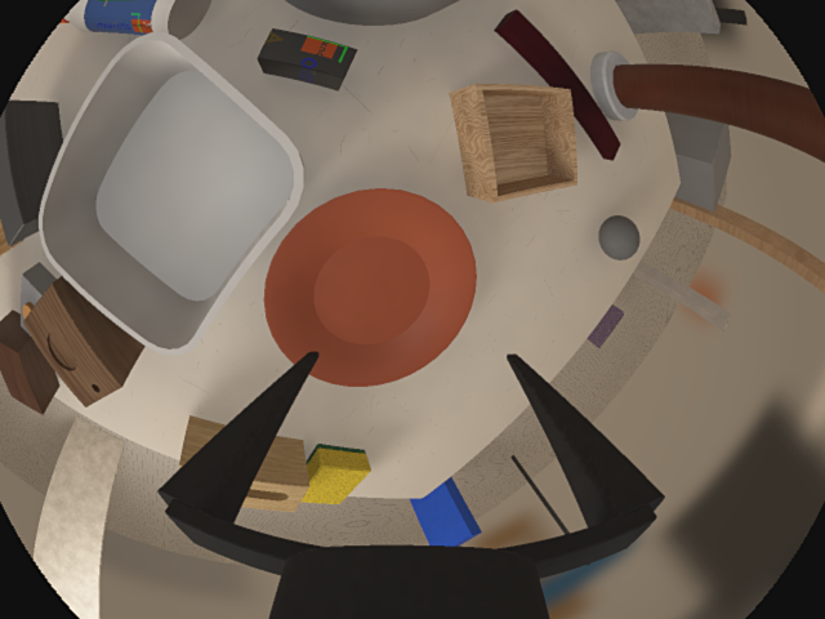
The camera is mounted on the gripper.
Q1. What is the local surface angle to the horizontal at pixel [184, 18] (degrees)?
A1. about 90 degrees

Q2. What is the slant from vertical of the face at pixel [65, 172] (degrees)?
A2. about 0 degrees

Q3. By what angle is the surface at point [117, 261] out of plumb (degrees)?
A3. about 0 degrees

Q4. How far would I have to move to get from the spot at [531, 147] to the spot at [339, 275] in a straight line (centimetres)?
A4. about 20 cm

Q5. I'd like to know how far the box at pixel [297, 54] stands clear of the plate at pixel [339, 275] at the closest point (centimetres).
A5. about 7 cm

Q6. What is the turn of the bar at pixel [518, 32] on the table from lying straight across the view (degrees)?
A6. about 31 degrees

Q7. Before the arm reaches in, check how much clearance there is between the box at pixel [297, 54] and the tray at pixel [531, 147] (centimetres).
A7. about 8 cm

